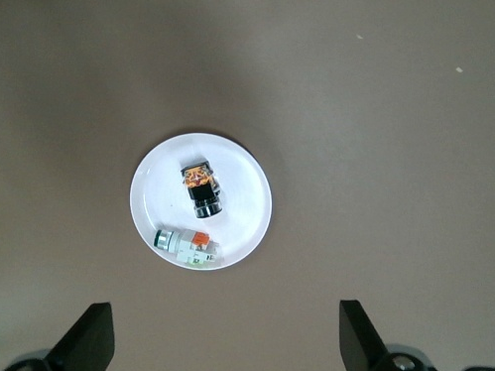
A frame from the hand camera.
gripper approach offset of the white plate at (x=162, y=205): 13.7 in.
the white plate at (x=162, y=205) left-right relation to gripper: Left.
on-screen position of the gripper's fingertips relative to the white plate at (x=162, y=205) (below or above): Below.
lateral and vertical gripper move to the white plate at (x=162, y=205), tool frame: Left by 4.1 in, down by 1.2 in.
